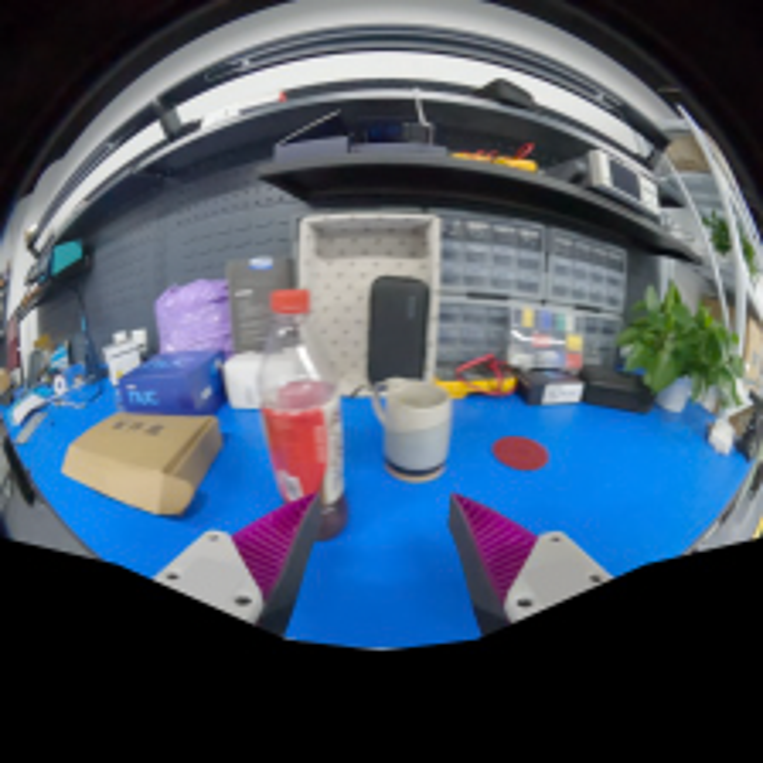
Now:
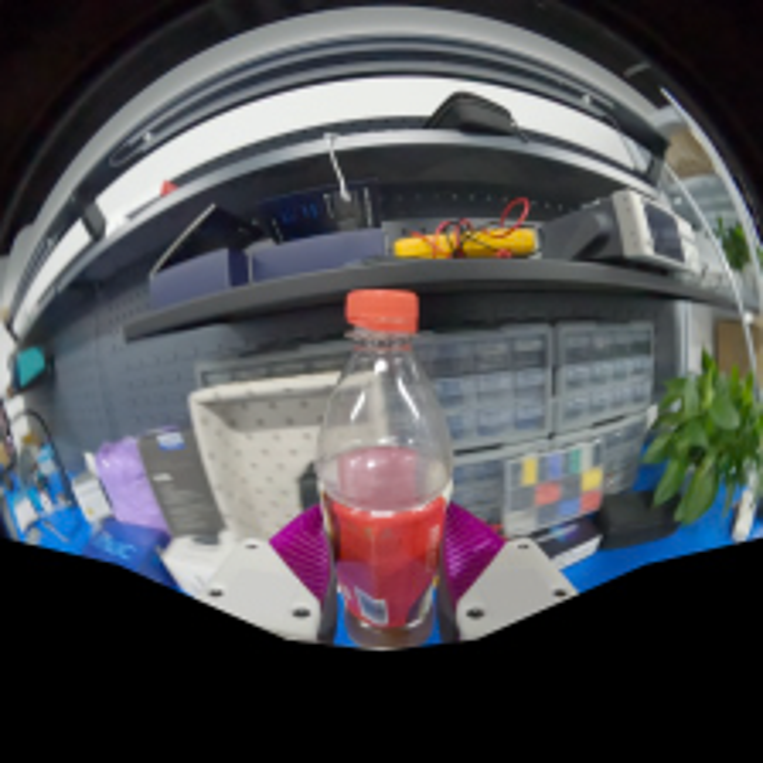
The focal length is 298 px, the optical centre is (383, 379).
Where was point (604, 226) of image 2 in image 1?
[582, 168]
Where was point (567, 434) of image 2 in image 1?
[555, 304]
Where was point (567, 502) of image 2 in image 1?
[555, 352]
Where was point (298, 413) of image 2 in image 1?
[371, 247]
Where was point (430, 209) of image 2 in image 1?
[469, 146]
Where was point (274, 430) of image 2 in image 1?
[351, 258]
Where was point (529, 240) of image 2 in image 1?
[532, 166]
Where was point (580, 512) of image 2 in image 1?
[566, 365]
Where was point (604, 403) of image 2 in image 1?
[584, 292]
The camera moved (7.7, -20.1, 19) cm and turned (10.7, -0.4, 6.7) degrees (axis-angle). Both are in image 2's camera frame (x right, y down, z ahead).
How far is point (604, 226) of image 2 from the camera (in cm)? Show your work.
Same point in image 1: (582, 168)
Lens distortion: too large to triangulate
Depth by eye ≈ 24.5 cm
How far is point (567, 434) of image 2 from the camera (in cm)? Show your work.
Same point in image 1: (555, 304)
Lens distortion: too large to triangulate
Depth by eye ≈ 43.2 cm
